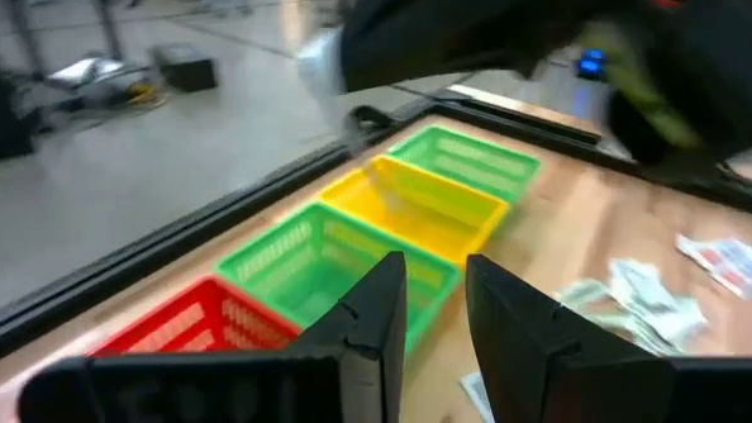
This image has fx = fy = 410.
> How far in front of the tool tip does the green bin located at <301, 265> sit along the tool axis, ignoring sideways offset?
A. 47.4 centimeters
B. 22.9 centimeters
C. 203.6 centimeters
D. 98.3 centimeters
B
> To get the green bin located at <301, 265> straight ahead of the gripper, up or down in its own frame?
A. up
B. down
B
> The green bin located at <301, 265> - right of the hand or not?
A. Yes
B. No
B
